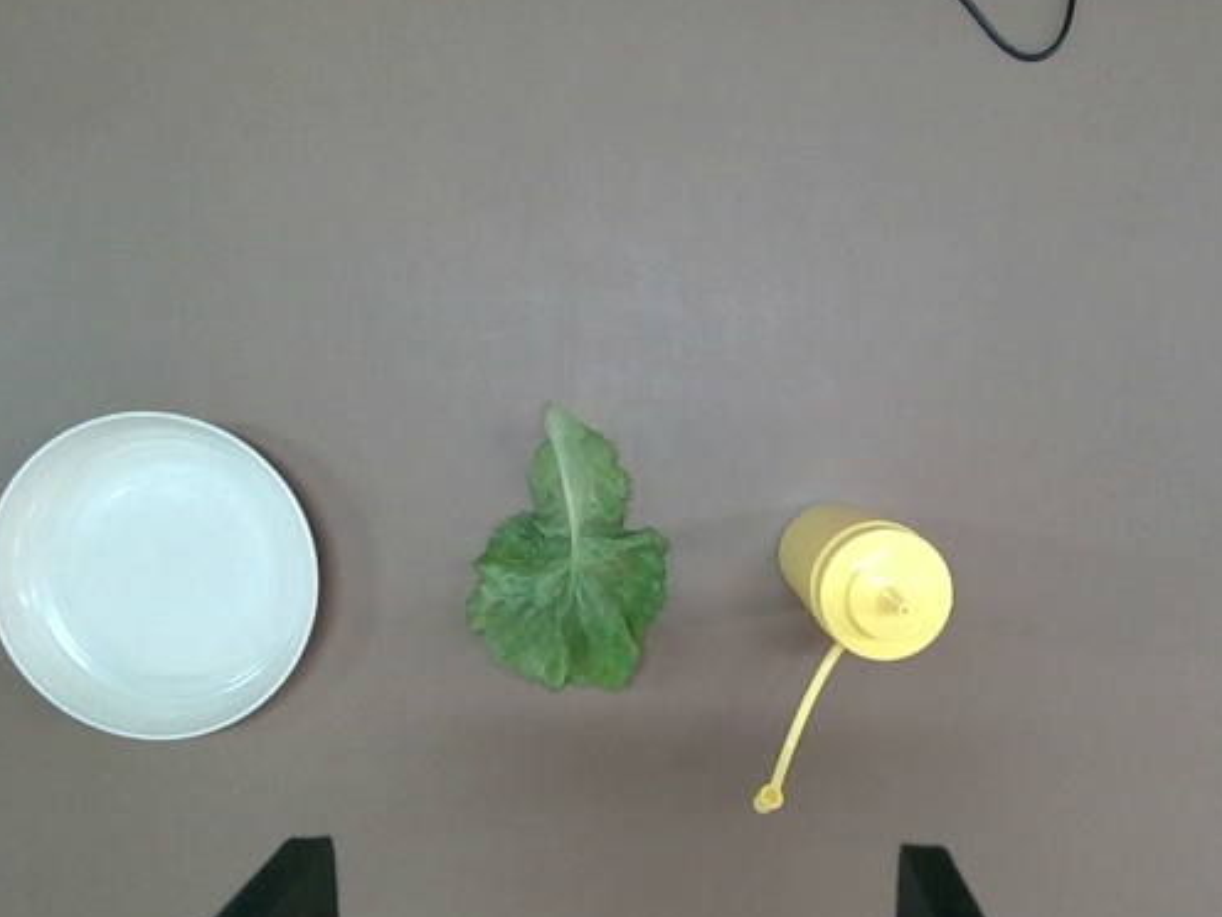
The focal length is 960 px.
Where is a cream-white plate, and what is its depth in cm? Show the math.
Pixel: (153, 578)
Edge pixels: (151, 412), (151, 738)
Span in pixels = 738 - 412 = 326 px
Actual span ≈ 19.9 cm
Depth = focal length · actual span / span in pixels = 960 · 19.9 / 326 = 58.6 cm
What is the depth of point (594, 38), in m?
0.572
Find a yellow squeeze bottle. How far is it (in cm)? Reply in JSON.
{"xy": [865, 573], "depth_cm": 42.7}
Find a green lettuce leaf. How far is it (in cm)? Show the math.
Pixel: (570, 585)
Edge pixels: (526, 677), (623, 472)
Span in pixels = √((623 - 526)² + (677 - 472)²) = 227 px
Actual span ≈ 14.0 cm
Depth = focal length · actual span / span in pixels = 960 · 14.0 / 227 = 59.2 cm
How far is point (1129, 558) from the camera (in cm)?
60.4
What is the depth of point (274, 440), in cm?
58.7
